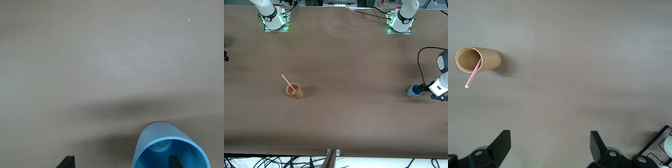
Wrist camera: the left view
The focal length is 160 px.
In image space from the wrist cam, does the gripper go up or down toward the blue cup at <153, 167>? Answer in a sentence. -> Going by the hand-eye camera, the hand must shift toward the blue cup at <153, 167> down.
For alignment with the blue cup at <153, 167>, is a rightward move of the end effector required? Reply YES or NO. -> YES
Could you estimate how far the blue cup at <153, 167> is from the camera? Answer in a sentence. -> From the viewpoint of this photo, the blue cup at <153, 167> is 23.5 cm away.
